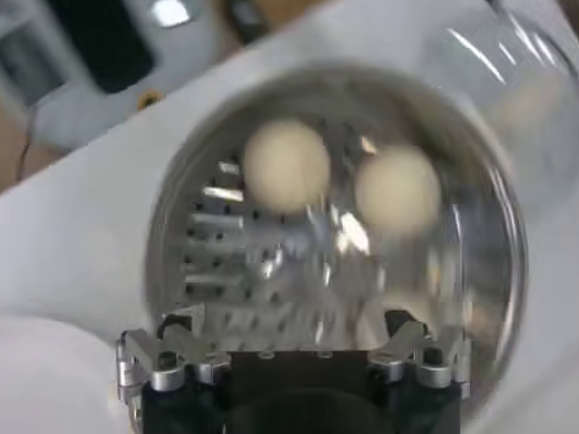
**Question:** How far away does the spot at pixel (420, 126) sit from the point where this was shot?
A: 35.1 cm B: 74.7 cm
**Answer:** A

**Question:** Who's farther from the camera here, the tray at (240, 247) or the spot at pixel (21, 163)?
A: the spot at pixel (21, 163) B: the tray at (240, 247)
**Answer:** A

**Question:** distance from camera to the spot at pixel (153, 180)?
A: 47.5 cm B: 72.8 cm C: 30.9 cm
**Answer:** A

**Question:** Of the two, the spot at pixel (33, 39) and the spot at pixel (107, 408), which is closest to the camera?
A: the spot at pixel (33, 39) B: the spot at pixel (107, 408)
**Answer:** B

**Question:** Find the distance between the spot at pixel (72, 166) and the camera.
A: 45.4 cm B: 14.5 cm C: 31.0 cm D: 21.2 cm
**Answer:** A

**Question:** From where this photo was taken, how far away is the spot at pixel (0, 240)?
A: 43.0 cm B: 80.1 cm
**Answer:** A

